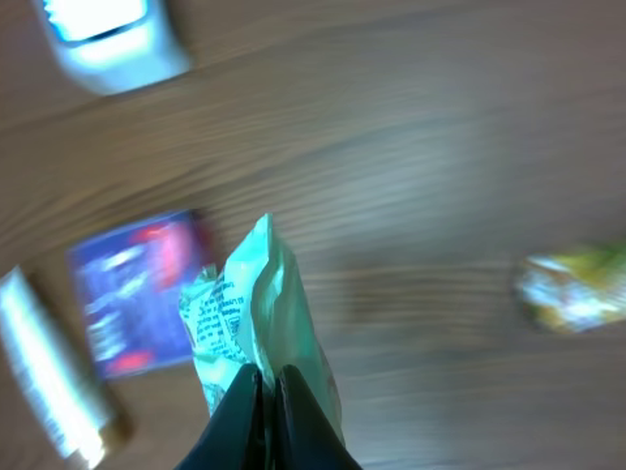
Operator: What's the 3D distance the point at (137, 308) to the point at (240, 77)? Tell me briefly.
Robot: Looks like 23.3 cm.
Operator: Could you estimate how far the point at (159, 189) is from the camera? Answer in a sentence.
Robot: That's 41.2 cm.
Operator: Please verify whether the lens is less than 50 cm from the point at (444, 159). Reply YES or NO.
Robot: YES
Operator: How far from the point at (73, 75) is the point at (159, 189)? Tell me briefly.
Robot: Looks like 16.8 cm.
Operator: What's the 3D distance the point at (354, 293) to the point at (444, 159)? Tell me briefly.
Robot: Estimated: 13.4 cm.
